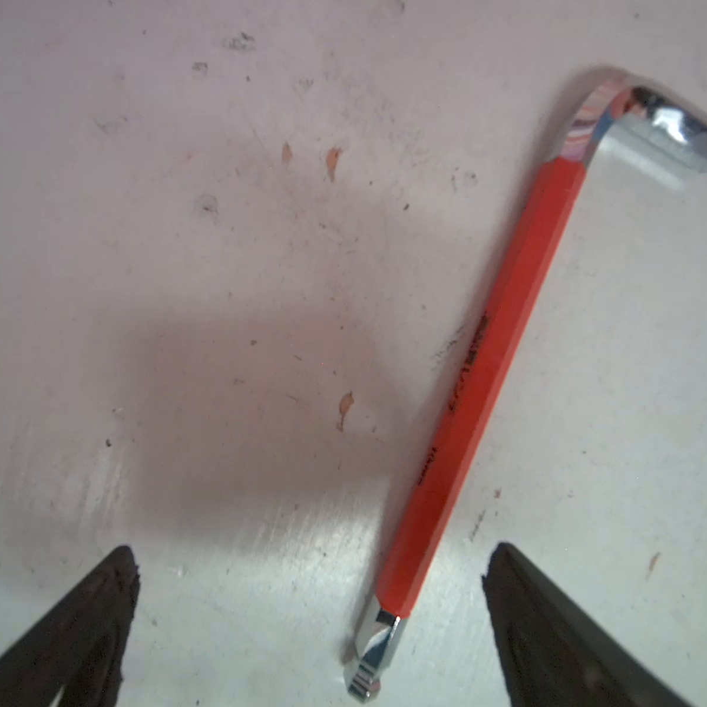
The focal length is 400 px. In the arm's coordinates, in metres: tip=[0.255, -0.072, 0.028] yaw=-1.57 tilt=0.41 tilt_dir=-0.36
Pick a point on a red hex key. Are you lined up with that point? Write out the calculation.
Red hex key: at (473, 379)
Going straight down, the gripper lands at: (293, 526)
Gap right in the image ≈ 0.049 m
Gap up in the image ≈ 0.041 m
Image right, in the arm's axes = (cos(yaw), sin(yaw)) = (cos(-1.57), sin(-1.57)) = (0.001, -1.000)
Image up, in the arm's axes = (-sin(yaw), cos(yaw)) = (1.000, 0.001)
Move = gap right × image right + gap up × image up = 0.049 × (0.001, -1.000) + 0.041 × (1.000, 0.001) = (0.041, -0.049) m
Target = tip + move = (0.255, -0.072) + (0.041, -0.049) = (0.296, -0.121) m
Distance to move = √(0.041² + (-0.049)²) = 0.064 m
Lined up (within 0.02 m)? 0.064 ≥ 0.02, so no
